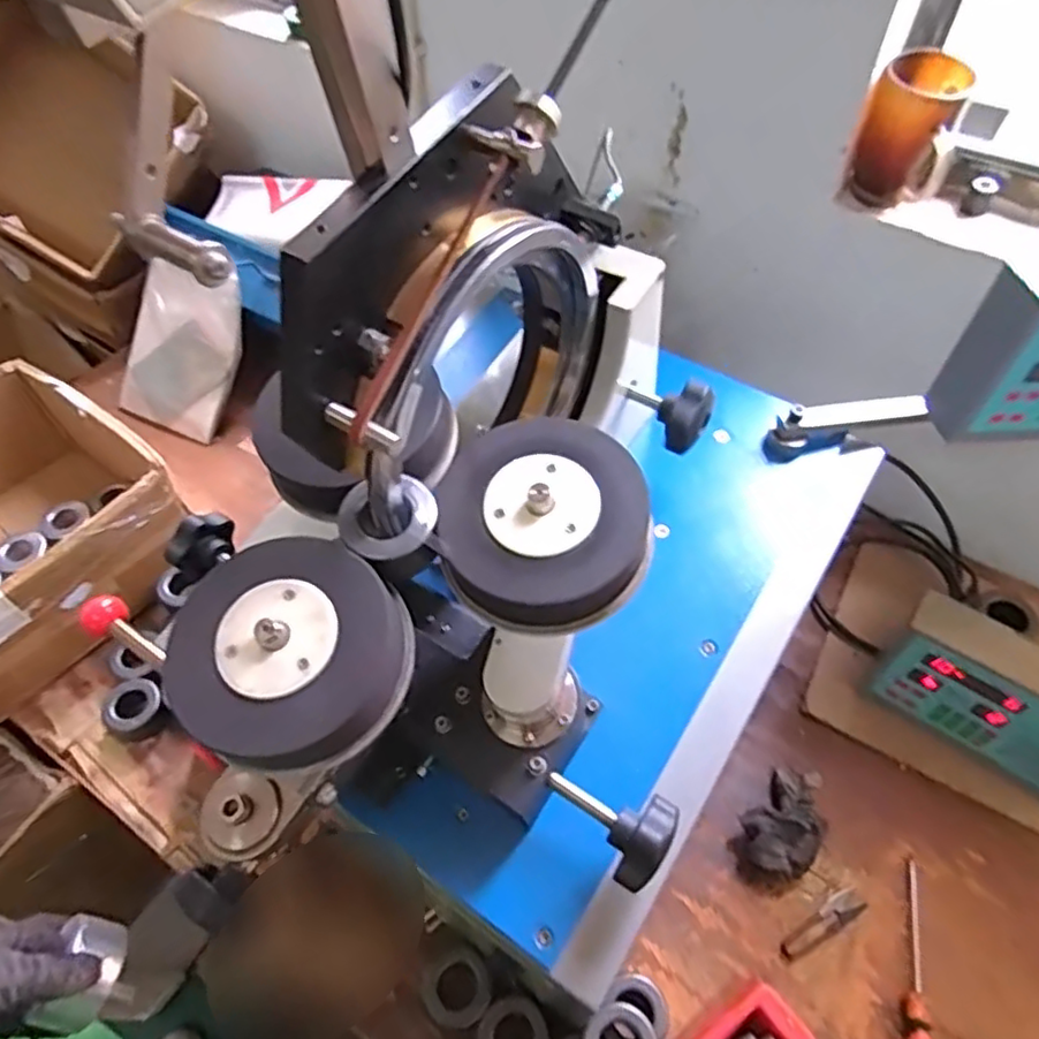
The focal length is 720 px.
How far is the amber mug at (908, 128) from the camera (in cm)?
70.3
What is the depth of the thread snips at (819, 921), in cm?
69.2
